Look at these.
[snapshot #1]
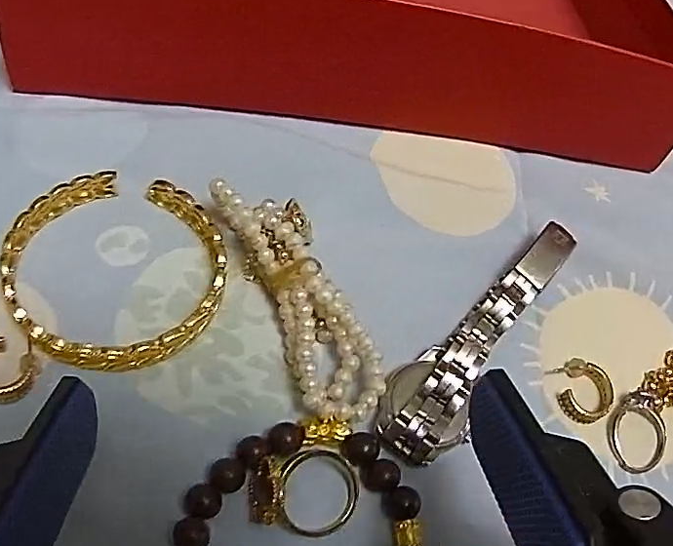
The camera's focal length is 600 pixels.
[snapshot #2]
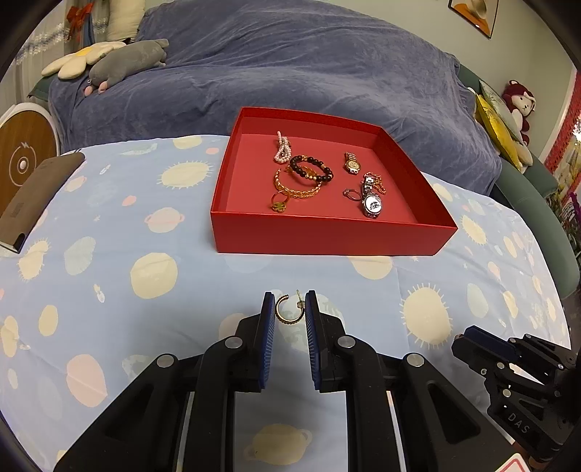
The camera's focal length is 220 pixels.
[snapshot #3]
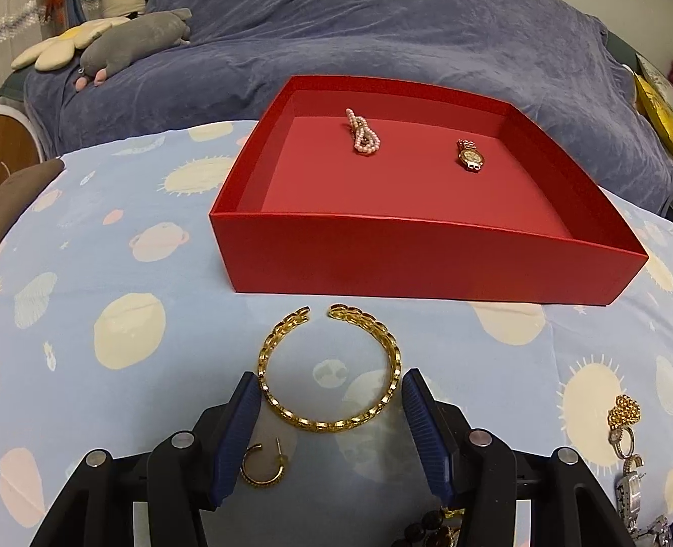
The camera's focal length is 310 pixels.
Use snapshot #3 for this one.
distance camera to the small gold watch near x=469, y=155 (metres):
0.248
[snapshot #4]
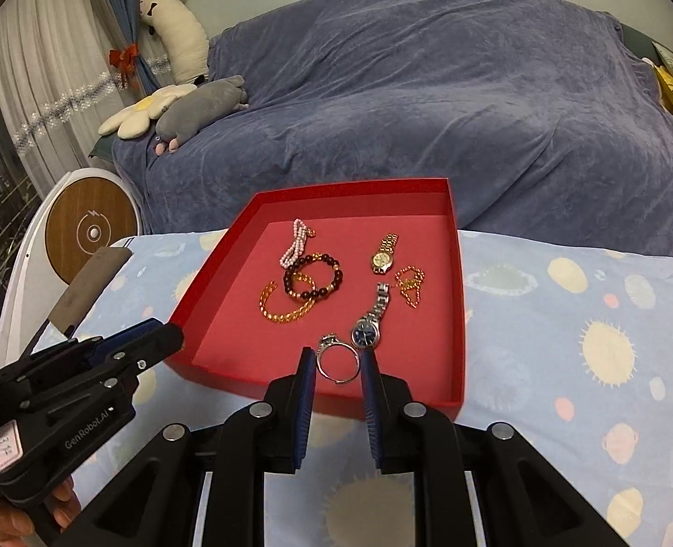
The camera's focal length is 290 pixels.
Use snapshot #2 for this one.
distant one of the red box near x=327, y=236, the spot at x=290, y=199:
spot at x=290, y=199
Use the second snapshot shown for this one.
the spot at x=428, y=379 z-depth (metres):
0.053
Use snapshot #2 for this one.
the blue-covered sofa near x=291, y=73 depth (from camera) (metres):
0.691
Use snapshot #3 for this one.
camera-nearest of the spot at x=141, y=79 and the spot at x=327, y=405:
spot at x=327, y=405
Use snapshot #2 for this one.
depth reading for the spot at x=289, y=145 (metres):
0.321
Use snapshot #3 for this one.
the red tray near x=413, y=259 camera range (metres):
0.131
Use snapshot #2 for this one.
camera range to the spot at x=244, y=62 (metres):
0.757
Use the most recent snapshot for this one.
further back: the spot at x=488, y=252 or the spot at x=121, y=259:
spot at x=121, y=259
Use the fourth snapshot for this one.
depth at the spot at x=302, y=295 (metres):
0.263
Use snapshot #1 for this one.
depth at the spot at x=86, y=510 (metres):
0.117
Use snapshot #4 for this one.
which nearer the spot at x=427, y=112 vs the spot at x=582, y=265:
spot at x=582, y=265
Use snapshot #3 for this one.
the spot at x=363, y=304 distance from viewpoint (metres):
0.149
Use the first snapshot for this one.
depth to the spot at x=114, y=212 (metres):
0.159
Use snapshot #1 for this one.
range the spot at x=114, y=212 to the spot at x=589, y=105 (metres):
0.153
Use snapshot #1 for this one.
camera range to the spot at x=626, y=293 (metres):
0.182
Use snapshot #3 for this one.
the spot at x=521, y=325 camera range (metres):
0.145
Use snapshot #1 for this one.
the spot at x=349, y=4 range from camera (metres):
0.153
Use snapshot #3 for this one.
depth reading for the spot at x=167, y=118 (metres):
0.651
